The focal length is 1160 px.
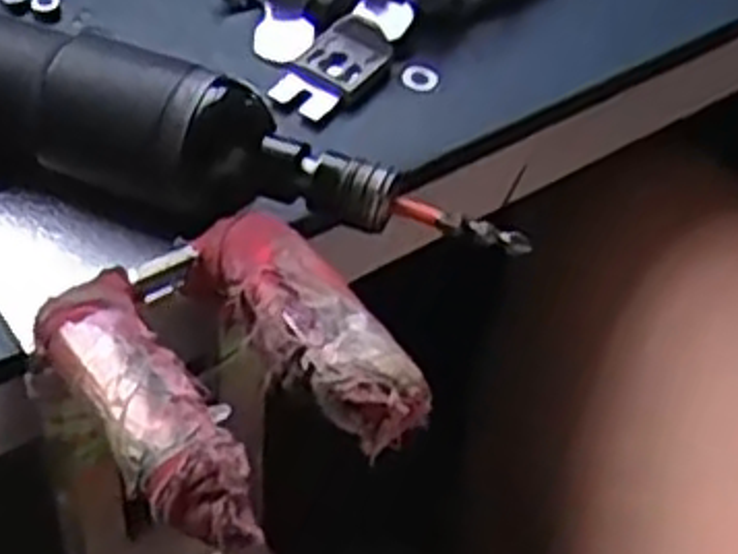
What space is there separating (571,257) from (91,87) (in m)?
0.236

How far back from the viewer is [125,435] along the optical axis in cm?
25.5

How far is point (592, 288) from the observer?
49.7 cm

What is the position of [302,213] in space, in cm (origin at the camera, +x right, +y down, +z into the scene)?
(-1.8, -1.7, 32.2)

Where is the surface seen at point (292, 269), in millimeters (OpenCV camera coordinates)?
(-19, -2, 291)

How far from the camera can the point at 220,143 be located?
0.319 m

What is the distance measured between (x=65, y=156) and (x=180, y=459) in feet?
0.372

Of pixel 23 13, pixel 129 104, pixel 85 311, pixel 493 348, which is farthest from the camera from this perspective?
pixel 493 348

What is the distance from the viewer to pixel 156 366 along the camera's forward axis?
0.269m

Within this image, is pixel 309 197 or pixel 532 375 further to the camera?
pixel 532 375

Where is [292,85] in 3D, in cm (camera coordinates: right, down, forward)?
(-2.5, -6.3, 38.3)

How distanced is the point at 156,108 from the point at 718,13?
237mm

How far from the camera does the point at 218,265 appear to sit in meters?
0.299

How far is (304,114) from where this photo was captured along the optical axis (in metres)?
0.376

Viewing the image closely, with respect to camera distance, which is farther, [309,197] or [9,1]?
[9,1]

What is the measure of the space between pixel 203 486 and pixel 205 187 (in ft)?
0.318

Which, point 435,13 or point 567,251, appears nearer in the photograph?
point 435,13

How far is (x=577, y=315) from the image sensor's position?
51.4 centimetres

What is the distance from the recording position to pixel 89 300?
27.9 cm

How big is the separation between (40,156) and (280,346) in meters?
0.098

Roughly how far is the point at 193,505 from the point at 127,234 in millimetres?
106

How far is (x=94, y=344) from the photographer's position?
0.888 feet

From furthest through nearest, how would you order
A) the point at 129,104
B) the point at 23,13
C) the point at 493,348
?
the point at 493,348, the point at 23,13, the point at 129,104
